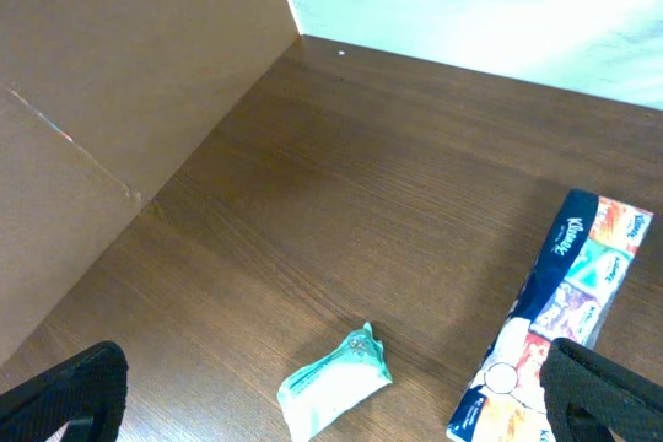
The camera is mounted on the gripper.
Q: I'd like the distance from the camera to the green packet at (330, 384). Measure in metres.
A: 0.372 m
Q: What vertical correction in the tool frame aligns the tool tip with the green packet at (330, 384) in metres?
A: 0.228 m down
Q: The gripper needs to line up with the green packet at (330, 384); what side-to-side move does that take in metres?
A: 0.017 m to the left
